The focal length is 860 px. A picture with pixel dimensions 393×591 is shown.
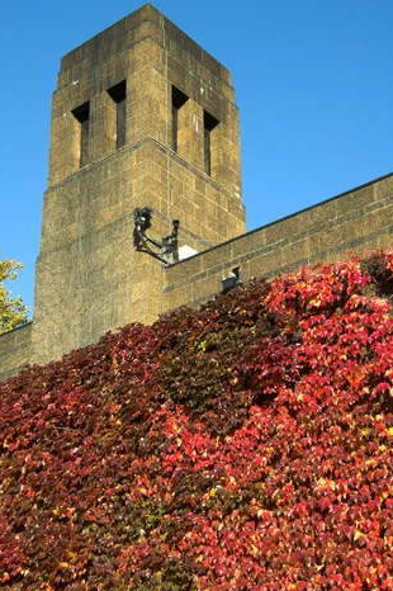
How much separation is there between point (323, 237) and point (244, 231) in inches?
172

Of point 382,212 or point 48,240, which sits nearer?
point 382,212

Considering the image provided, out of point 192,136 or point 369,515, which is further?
point 192,136

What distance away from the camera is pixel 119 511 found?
8297 millimetres

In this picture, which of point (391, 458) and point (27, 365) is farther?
point (27, 365)

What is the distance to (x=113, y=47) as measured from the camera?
1376 cm

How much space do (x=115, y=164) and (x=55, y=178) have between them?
4.82 ft

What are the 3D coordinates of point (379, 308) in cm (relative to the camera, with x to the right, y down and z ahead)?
(166, 12, 783)

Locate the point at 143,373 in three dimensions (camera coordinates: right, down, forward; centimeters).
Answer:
(-57, 85, 937)

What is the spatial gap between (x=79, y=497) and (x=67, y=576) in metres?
0.84

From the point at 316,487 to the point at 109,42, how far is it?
918cm

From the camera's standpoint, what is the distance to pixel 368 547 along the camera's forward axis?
6.39 meters

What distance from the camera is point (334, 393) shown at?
7.53 m

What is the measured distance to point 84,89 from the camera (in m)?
14.0

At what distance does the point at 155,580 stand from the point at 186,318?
9.72 ft

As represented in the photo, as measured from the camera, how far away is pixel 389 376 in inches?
283

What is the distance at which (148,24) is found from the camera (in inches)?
523

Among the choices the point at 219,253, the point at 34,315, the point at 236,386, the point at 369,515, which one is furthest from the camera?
the point at 34,315

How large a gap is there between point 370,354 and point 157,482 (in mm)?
2379

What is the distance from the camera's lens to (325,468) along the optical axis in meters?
7.03

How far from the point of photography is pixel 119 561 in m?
7.88

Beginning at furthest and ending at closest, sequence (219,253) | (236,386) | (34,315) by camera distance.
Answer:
(34,315)
(219,253)
(236,386)

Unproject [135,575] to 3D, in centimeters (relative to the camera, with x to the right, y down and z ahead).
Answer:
(-55, 249, 764)
